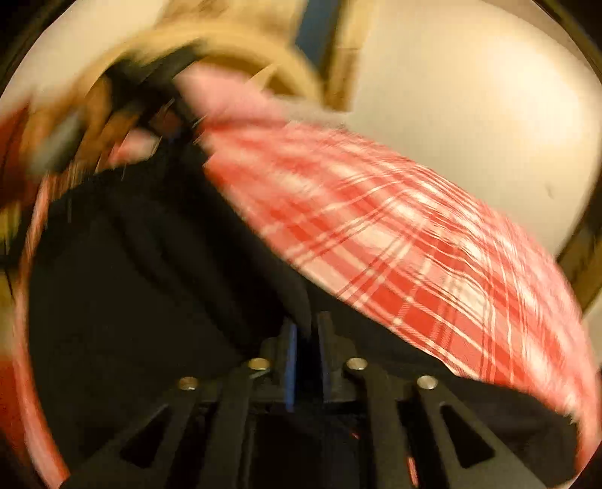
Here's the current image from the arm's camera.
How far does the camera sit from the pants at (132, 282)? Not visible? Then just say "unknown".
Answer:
13.0 centimeters
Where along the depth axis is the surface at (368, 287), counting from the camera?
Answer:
21.8 centimeters
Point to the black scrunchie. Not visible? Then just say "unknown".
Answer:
unknown
